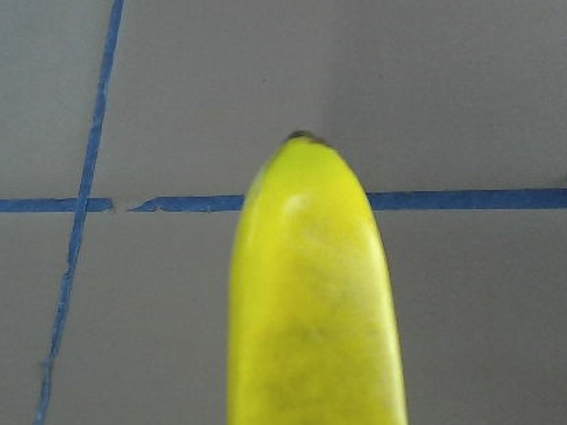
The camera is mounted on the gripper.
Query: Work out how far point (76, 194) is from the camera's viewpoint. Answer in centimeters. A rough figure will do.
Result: approximately 44 centimeters
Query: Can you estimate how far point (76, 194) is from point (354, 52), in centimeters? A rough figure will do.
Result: approximately 21 centimeters
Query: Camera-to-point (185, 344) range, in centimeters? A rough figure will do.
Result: approximately 37 centimeters
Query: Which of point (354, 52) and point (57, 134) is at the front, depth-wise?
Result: point (354, 52)
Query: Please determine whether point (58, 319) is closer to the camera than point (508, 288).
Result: no
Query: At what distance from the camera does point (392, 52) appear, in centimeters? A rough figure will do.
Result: approximately 37 centimeters
